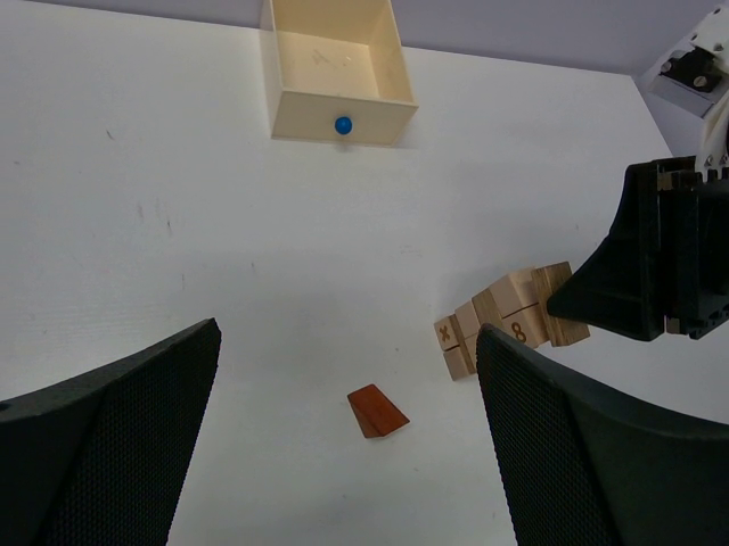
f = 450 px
With the gripper camera view in mind, would the reddish brown wood block at (378, 415) be wider than 2 cm? Return a boolean.
Answer:
True
Down or up in the picture: which way must the box at (335, 68) go to end up at the reddish brown wood block at (378, 415)?
Answer:
Down.
